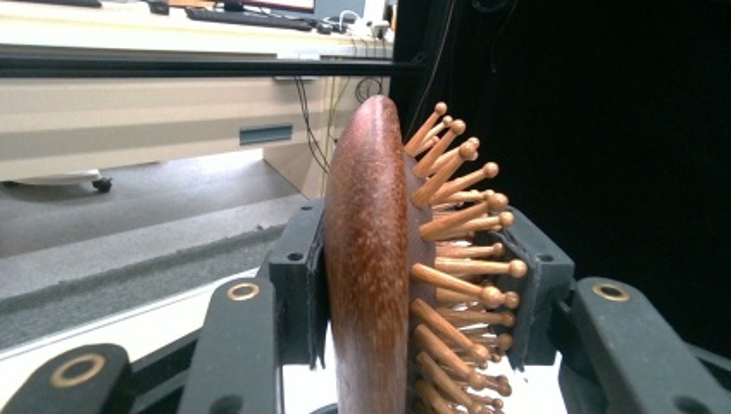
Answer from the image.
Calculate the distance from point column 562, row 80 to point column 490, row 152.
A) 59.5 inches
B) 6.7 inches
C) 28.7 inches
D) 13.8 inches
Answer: D) 13.8 inches
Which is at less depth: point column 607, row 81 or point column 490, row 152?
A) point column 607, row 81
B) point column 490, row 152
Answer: A) point column 607, row 81
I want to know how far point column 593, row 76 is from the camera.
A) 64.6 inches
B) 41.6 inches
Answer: B) 41.6 inches
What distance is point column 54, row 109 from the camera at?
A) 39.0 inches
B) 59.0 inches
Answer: A) 39.0 inches
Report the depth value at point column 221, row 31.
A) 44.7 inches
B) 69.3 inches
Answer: A) 44.7 inches
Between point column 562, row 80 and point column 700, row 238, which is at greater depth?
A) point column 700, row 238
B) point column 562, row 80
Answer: B) point column 562, row 80
